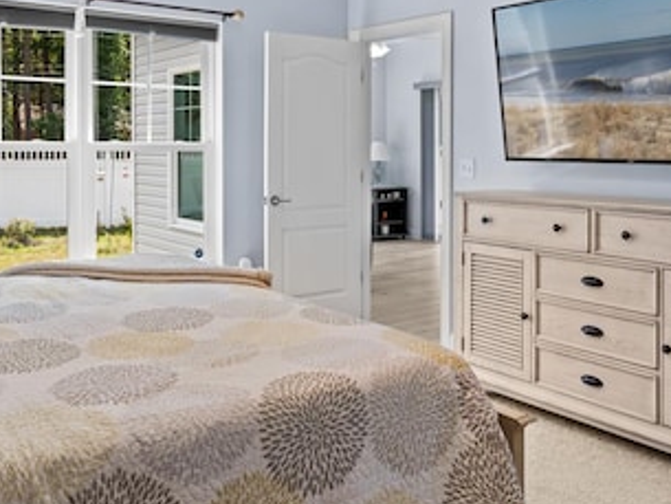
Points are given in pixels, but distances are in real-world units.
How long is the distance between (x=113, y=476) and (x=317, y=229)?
11.5 ft

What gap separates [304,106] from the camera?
15.4ft

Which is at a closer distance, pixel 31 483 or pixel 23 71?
pixel 31 483

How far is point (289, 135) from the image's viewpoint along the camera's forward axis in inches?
182

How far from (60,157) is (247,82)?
4.26 feet

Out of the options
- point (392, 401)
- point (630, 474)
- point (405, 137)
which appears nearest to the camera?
point (392, 401)

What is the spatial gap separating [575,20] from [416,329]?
2490mm

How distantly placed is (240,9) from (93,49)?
101 cm

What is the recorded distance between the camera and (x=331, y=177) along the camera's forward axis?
193 inches

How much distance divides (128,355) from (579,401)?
2.29 m

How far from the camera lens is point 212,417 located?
1.61 meters

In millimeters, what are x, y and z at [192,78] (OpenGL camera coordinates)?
(-924, 1122, -4572)

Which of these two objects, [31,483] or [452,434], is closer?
[31,483]

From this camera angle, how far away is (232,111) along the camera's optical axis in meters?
4.64

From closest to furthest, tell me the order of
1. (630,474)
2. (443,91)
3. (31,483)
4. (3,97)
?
(31,483) < (630,474) < (3,97) < (443,91)

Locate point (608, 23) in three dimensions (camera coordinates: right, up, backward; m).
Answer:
(1.30, 1.11, -3.51)

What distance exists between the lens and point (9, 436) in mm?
1441

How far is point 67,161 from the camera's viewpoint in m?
4.10

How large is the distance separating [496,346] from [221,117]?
7.02 ft

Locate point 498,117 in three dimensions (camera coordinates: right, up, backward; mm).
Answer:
(930, 787, -4255)

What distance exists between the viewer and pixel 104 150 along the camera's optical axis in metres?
4.22

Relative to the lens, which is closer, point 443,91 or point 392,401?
point 392,401

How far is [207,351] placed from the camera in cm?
203
